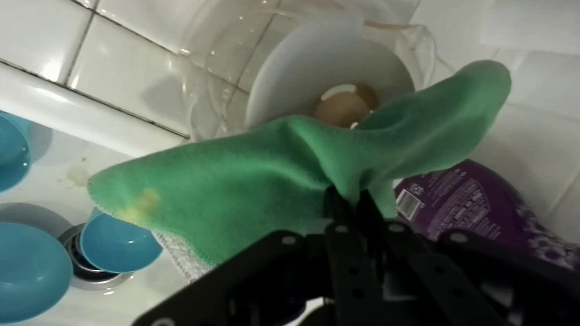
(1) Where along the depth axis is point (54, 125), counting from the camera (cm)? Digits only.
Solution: 27.1
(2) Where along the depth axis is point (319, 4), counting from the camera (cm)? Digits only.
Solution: 30.3
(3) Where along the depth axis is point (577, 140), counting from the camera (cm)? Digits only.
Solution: 33.6
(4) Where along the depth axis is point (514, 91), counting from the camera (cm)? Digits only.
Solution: 39.9
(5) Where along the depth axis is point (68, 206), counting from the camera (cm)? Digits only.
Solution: 48.1
